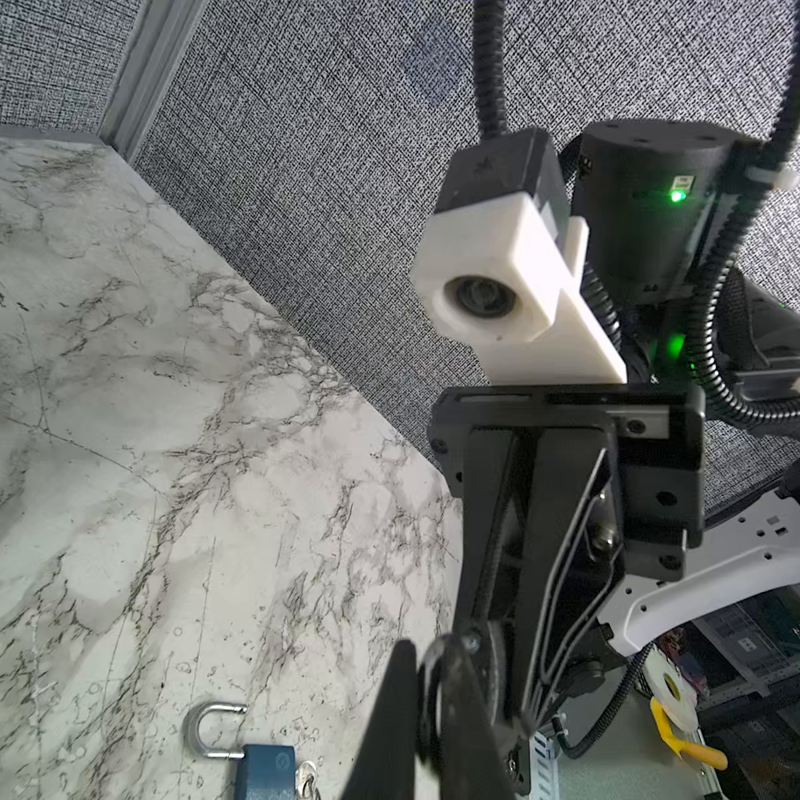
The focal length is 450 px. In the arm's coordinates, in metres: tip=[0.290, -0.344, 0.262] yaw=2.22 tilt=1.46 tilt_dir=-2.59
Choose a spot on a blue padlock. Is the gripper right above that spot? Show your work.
Blue padlock: pixel (269, 765)
Where the gripper would land: below the picture
Offset right in the picture ≈ 0.090 m
Offset up in the picture ≈ 0.066 m
Picture right, in the arm's axes = (cos(yaw), sin(yaw)) = (cos(2.22), sin(2.22)) = (-0.605, 0.797)
Picture up, in the arm's axes = (-sin(yaw), cos(yaw)) = (-0.797, -0.605)
Move = offset right × picture right + offset up × picture up = 0.090 × (-0.605, 0.797) + 0.066 × (-0.797, -0.605) = (-0.107, 0.032) m
Target = tip + move = (0.290, -0.344) + (-0.107, 0.032) = (0.183, -0.312) m
Distance to move = √((-0.107)² + 0.032²) = 0.112 m
Lined up (within 0.02 m)? 0.112 ≥ 0.02, so no
